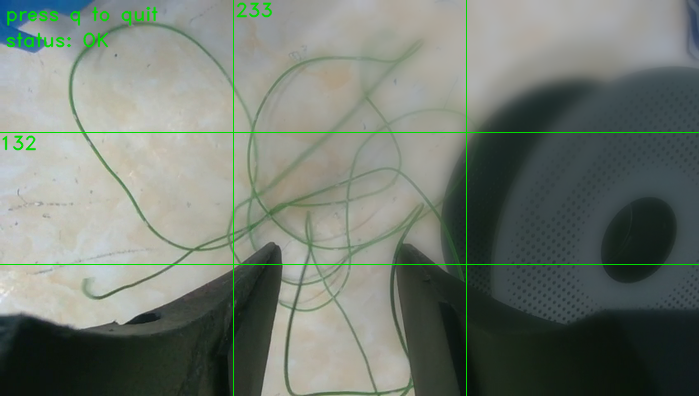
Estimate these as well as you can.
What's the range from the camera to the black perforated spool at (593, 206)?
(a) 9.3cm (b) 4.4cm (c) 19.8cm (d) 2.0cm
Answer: (c) 19.8cm
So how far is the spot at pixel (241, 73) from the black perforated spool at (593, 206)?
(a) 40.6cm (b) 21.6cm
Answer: (b) 21.6cm
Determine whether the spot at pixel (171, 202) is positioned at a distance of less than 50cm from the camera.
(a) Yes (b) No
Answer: (a) Yes
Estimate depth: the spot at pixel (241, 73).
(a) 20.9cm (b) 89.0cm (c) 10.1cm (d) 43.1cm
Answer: (a) 20.9cm
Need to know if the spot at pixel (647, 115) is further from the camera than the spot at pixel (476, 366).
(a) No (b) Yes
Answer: (b) Yes
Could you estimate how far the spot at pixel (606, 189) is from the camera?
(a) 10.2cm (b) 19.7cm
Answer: (b) 19.7cm
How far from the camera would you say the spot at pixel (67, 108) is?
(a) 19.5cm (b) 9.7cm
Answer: (a) 19.5cm
